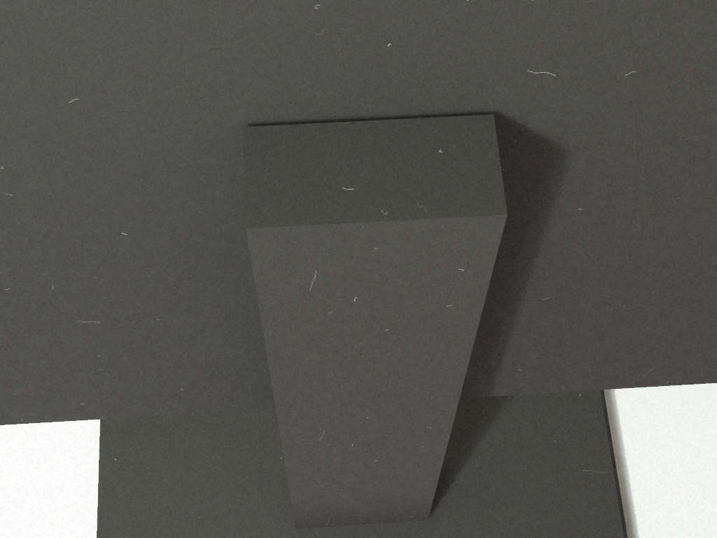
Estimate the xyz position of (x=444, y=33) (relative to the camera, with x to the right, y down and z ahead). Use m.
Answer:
(0.017, -0.047, 0.235)

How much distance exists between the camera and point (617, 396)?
528 mm

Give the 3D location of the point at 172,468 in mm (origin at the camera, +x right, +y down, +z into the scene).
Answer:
(-79, 84, 502)

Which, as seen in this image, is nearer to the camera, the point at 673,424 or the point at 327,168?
the point at 327,168

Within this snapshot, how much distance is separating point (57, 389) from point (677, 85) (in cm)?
23.7

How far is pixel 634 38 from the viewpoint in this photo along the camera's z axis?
0.241 m

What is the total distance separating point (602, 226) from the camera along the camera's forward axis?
1.040ft

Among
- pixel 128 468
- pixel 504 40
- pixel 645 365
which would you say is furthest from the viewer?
pixel 128 468

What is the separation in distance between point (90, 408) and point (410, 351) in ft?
0.501

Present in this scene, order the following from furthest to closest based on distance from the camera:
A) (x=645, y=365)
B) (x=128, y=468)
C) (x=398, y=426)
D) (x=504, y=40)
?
(x=128, y=468)
(x=645, y=365)
(x=398, y=426)
(x=504, y=40)

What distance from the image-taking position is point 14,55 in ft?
0.763

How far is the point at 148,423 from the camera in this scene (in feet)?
1.675

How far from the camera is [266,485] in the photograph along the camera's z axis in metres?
0.499

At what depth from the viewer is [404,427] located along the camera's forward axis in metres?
0.377

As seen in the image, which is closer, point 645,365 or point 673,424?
point 645,365

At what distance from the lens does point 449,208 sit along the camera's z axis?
25.0 cm

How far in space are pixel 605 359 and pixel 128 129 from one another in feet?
0.694

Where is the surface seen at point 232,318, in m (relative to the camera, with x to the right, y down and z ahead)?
(-0.038, 0.015, 0.356)

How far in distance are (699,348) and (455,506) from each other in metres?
0.138

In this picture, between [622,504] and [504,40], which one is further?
[622,504]

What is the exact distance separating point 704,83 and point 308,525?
0.949 ft

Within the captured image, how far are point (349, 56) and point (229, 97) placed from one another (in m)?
0.028

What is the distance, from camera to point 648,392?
529mm
